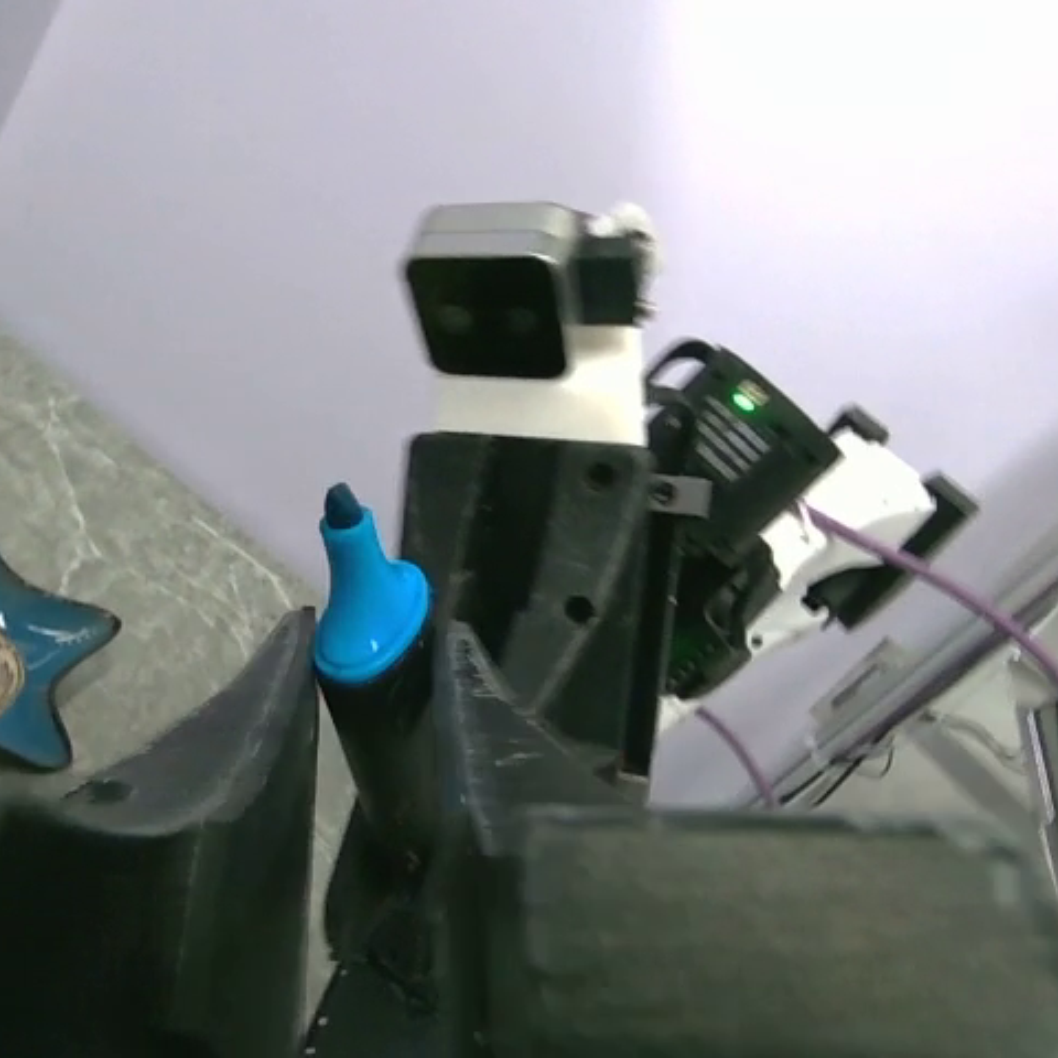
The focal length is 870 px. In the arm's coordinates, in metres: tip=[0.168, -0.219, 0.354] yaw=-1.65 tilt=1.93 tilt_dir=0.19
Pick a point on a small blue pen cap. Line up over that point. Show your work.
Small blue pen cap: pixel (380, 596)
Going straight down, the gripper lands at: (383, 637)
Offset right in the image ≈ -0.008 m
Offset up in the image ≈ -0.011 m (as if seen from straight overhead; perspective puts the point's pixel above the landing spot)
Image right, in the arm's axes = (cos(yaw), sin(yaw)) = (cos(-1.65), sin(-1.65)) = (-0.079, -0.997)
Image up, in the arm's axes = (-sin(yaw), cos(yaw)) = (0.997, -0.079)
Move = offset right × image right + offset up × image up = -0.008 × (-0.079, -0.997) + (-0.011) × (0.997, -0.079) = (-0.010, 0.009) m
New position = tip + move = (0.168, -0.219) + (-0.010, 0.009) = (0.158, -0.210) m
Distance to move = √((-0.010)² + 0.009²) = 0.013 m
Lined up to begin with (within 0.02 m)? 0.013 < 0.02, so yes
